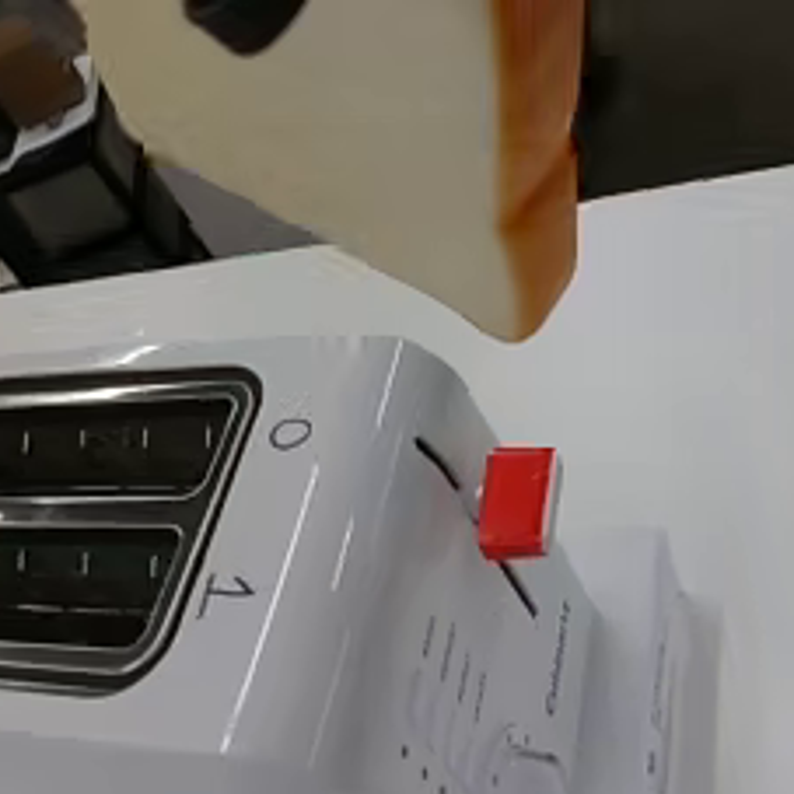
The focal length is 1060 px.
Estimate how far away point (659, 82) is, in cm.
206.6
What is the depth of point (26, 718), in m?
0.274
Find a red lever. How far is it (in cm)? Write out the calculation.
Location: (515, 505)
Endpoints: (480, 500), (550, 505)
Apparent size = √((550 - 480)² + (505 - 500)²) = 70 px
Real size ≈ 2.1 cm
Distance = focal length × real size / apparent size = 1060 × 2.1 / 70 = 31.8 cm
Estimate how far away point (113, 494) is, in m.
0.328
